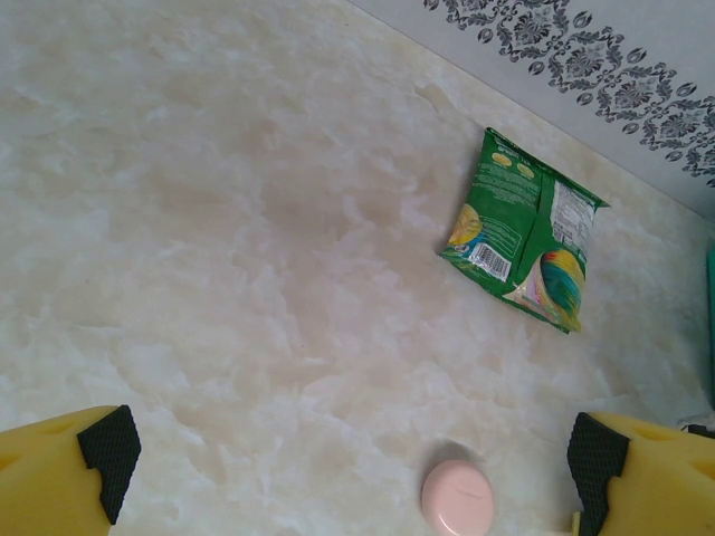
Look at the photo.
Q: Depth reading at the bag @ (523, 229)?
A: Roughly 36.4 cm.
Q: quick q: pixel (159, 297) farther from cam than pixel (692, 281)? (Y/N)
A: N
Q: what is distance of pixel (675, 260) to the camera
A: Close to 46.5 cm.
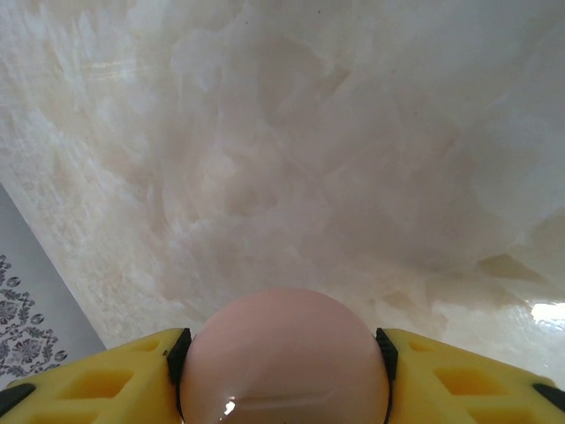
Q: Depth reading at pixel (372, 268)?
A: Roughly 12.2 cm.
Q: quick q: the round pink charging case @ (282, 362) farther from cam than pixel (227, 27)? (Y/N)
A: N
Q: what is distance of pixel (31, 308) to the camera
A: Close to 46.9 cm.
